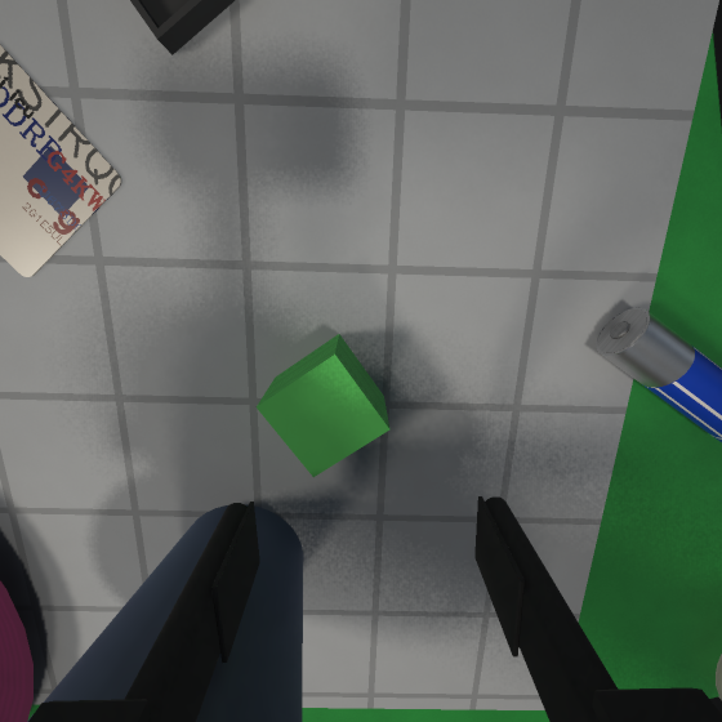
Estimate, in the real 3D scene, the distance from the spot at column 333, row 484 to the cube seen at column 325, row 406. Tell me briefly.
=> roughly 5.9 centimetres
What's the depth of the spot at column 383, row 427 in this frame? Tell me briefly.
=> Depth: 13.2 centimetres.
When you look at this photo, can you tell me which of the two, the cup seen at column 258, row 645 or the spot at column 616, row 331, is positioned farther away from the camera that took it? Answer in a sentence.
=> My answer is the spot at column 616, row 331.
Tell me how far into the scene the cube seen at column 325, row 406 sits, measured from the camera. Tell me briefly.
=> Roughly 13.0 centimetres from the viewpoint.
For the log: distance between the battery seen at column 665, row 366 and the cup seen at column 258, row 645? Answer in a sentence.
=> I'd say 16.0 centimetres.
